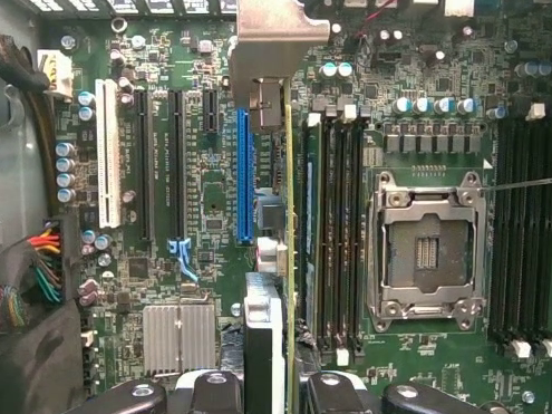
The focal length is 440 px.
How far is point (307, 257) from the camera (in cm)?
27.0
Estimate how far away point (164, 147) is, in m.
0.269
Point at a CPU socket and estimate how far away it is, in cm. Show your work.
Location: (427, 230)
Edges: (425, 318), (427, 187)
Apparent size = √((427 − 425)² + (318 − 187)²) = 131 px
Real size ≈ 8.3 cm
Depth = focal length × real size ÷ apparent size = 440 × 8.3 ÷ 131 = 27.9 cm
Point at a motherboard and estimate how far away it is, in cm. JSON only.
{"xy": [417, 115], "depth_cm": 27.2}
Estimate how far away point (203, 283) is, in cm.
27.8
